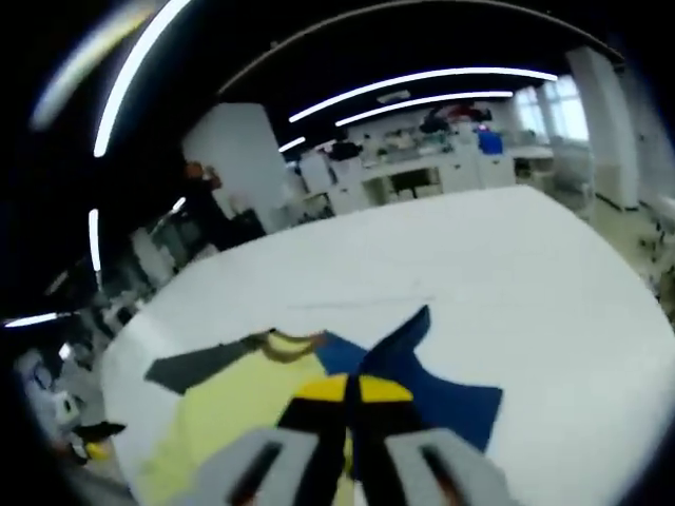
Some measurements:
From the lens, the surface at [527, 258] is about 30.4 cm away.
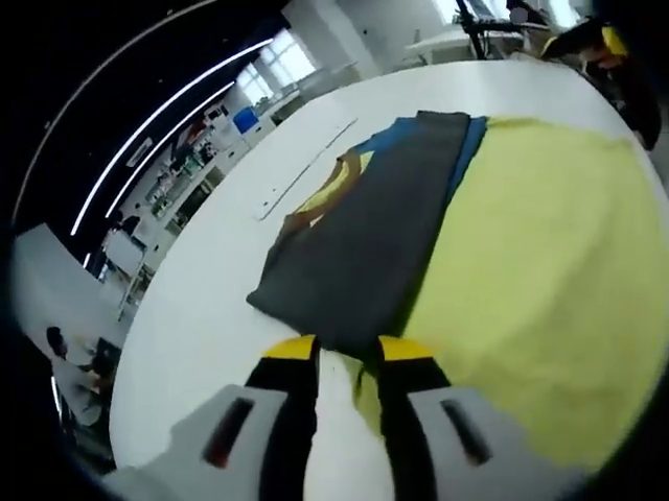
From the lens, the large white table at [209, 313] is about 26.1 cm away.
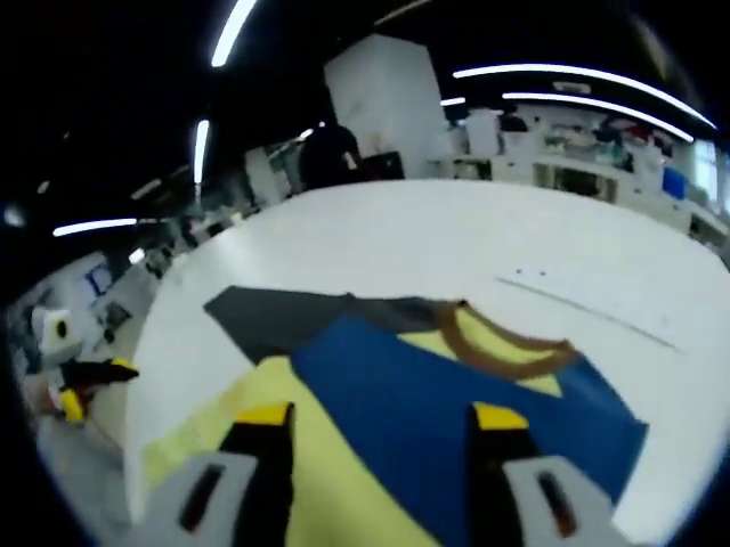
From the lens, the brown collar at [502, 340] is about 18.8 cm away.
